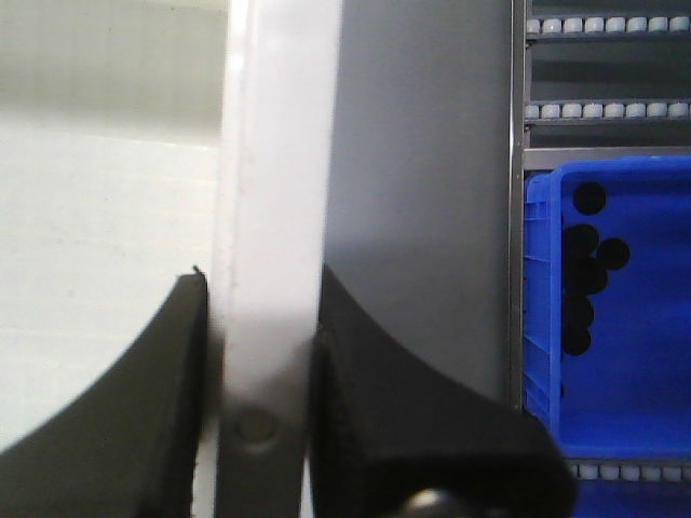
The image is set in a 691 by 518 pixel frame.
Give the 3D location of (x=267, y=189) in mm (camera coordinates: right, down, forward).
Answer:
(-13, -9, 88)

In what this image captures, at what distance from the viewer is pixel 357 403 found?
0.214ft

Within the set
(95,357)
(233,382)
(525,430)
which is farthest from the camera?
(95,357)

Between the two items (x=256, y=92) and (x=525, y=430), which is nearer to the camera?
(x=525, y=430)

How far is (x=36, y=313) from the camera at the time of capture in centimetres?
28.8

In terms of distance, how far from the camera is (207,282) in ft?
0.390

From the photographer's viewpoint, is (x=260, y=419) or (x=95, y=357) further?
(x=95, y=357)

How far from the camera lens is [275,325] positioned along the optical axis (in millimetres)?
87

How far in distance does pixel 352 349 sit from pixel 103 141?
25.9cm

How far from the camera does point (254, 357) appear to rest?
8.6 centimetres

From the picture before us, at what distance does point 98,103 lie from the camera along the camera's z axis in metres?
0.282

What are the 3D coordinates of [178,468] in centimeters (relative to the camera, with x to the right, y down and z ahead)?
(-2.0, 2.8, 6.5)

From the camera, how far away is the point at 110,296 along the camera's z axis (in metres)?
0.297

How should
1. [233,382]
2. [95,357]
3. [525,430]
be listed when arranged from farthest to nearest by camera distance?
[95,357], [233,382], [525,430]

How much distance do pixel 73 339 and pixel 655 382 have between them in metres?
0.942

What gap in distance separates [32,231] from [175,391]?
0.257 metres

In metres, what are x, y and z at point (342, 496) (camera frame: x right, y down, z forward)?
(0.000, 0.034, 0.070)

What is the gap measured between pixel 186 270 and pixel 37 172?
9.4 cm

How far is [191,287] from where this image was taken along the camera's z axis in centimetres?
11.1

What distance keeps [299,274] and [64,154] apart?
0.249 metres

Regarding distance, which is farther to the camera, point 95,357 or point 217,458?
point 95,357

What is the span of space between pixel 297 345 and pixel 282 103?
0.040 m

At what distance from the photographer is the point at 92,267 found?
29.3 cm
